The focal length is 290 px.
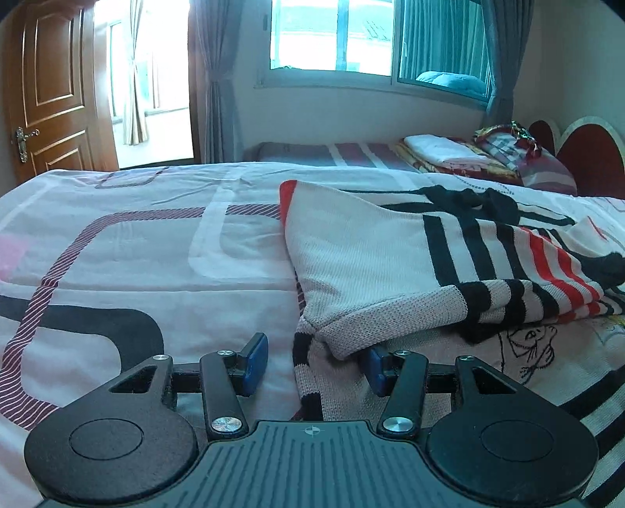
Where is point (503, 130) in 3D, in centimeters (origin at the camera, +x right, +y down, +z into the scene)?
(119.6, -88.8, 139.4)

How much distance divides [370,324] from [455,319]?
0.053 m

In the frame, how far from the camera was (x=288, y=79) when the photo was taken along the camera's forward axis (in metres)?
1.486

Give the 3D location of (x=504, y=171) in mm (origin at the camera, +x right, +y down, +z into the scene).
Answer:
(960, -506, 1183)

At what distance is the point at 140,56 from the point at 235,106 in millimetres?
2227

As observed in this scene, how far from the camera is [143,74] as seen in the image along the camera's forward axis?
233.0 centimetres

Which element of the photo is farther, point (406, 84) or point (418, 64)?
point (418, 64)

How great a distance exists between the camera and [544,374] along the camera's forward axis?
137mm

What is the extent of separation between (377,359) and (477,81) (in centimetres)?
267.6

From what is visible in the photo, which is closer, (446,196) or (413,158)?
(446,196)

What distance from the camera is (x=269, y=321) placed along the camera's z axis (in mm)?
163

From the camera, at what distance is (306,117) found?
161.9cm

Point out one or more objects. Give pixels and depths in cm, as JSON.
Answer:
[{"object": "knitted sweater", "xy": [363, 254], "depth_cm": 20.5}]

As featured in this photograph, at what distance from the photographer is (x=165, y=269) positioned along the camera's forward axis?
200 millimetres

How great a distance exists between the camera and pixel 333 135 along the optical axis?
1.704m

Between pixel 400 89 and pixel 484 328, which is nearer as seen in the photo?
pixel 484 328

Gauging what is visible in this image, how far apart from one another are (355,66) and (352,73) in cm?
15.5

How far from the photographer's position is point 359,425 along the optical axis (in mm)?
63
